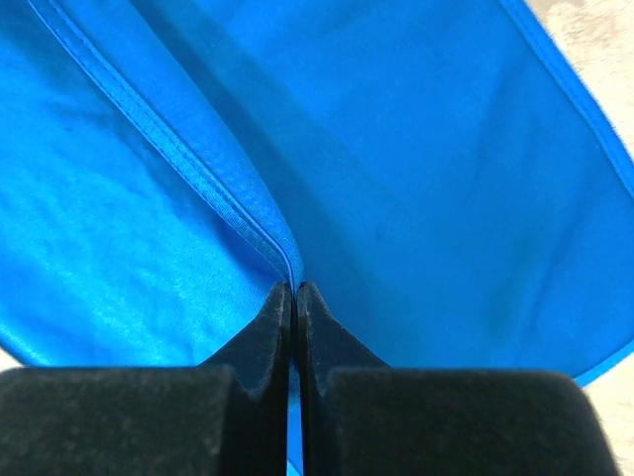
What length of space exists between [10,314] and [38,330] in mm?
15

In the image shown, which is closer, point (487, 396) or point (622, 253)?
point (487, 396)

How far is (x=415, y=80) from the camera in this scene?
0.19 meters

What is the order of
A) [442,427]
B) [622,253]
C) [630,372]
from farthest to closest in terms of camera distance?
[630,372], [622,253], [442,427]

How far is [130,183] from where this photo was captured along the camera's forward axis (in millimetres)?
186

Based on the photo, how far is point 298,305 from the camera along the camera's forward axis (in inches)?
4.60

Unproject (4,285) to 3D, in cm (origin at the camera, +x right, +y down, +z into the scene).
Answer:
(-15.2, 2.3, 20.1)

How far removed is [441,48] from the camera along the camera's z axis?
0.18 meters

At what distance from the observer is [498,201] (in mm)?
204

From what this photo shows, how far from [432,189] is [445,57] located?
57mm

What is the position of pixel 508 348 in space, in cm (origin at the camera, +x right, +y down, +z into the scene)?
(9.9, 5.7, 22.6)

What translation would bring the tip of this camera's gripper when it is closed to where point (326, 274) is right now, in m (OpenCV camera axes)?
(0.012, 0.000, 0.062)

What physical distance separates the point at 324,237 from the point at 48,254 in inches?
5.14

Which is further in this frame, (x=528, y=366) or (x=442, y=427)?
(x=528, y=366)

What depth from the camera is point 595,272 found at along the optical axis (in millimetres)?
216

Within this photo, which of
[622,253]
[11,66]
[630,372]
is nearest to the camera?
[11,66]

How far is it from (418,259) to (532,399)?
18.1 centimetres

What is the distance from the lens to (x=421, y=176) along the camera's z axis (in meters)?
0.20

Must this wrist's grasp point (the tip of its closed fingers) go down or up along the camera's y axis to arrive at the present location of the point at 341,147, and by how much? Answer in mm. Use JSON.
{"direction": "up", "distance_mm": 58}

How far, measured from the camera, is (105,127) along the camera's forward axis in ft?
0.59

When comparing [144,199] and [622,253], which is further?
[622,253]

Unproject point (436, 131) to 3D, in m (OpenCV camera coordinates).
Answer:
(0.053, -0.047, 0.194)

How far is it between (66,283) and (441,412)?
0.21 m

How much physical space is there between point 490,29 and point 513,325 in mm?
141

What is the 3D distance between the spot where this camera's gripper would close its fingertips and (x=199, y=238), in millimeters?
64

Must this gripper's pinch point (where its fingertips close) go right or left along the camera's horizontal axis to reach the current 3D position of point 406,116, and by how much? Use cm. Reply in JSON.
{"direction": "right", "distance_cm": 4.7}

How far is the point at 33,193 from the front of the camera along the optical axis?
18.9 cm
